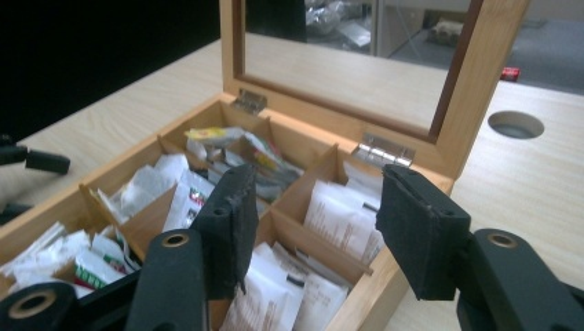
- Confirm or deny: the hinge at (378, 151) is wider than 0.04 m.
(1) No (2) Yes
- (1)
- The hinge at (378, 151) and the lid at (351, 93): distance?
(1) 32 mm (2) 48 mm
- (2)
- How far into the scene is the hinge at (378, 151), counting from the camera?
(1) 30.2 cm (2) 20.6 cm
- (2)
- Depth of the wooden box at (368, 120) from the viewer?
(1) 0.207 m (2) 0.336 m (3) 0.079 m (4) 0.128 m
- (1)
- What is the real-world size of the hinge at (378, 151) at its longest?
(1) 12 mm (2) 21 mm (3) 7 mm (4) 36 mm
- (4)
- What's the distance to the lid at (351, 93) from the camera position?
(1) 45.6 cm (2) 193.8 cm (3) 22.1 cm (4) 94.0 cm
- (3)
